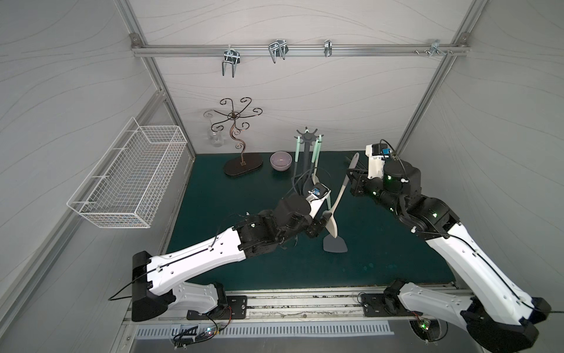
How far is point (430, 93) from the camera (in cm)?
96.7
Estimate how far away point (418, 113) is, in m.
1.046
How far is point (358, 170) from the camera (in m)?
0.594
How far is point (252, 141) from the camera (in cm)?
118.8
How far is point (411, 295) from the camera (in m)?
0.611
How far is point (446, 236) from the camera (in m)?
0.417
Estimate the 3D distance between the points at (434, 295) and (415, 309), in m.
0.082
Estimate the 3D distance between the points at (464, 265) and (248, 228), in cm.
43.2
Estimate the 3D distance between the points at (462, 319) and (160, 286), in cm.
62.8
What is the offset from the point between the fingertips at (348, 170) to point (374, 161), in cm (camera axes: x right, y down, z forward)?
3.7, -2.2, -10.2
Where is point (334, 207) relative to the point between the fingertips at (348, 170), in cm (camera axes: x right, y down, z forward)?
-3.3, 12.1, 5.6
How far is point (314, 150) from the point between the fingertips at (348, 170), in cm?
14.3
